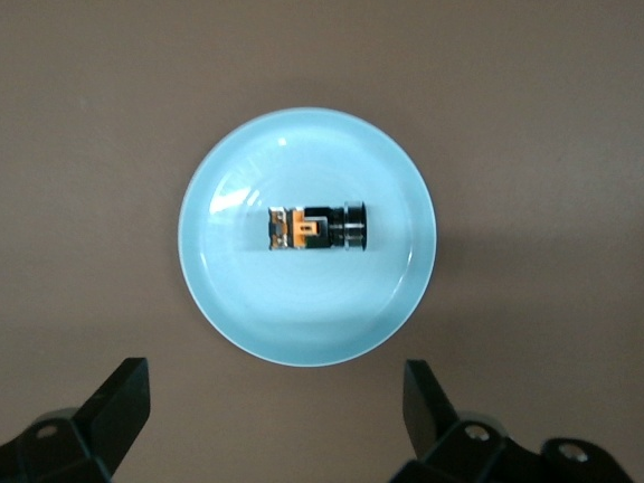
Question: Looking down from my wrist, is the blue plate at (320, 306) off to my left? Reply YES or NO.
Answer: NO

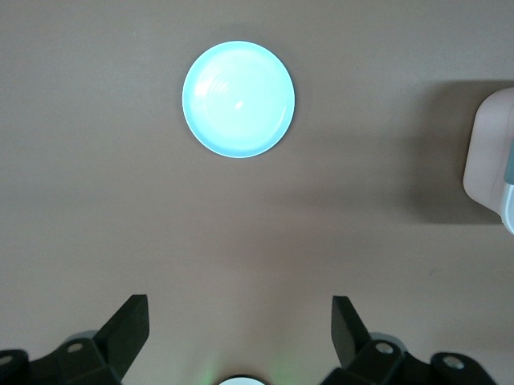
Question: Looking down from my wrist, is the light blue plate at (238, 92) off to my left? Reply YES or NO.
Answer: YES

